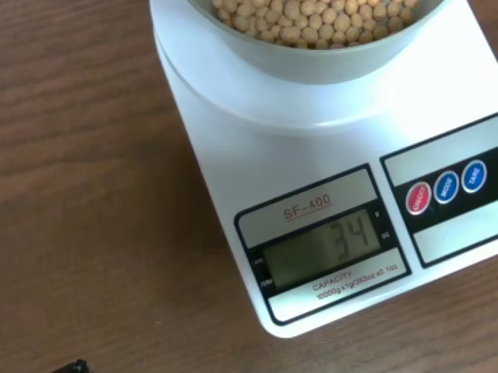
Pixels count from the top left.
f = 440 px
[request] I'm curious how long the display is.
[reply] approximately 2.0 inches
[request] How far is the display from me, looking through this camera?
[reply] approximately 8.0 inches
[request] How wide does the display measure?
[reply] approximately 0.8 inches
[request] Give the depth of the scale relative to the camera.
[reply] approximately 8.1 inches
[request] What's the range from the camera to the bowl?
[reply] approximately 6.8 inches
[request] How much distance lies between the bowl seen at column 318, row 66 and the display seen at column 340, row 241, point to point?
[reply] approximately 3.0 inches
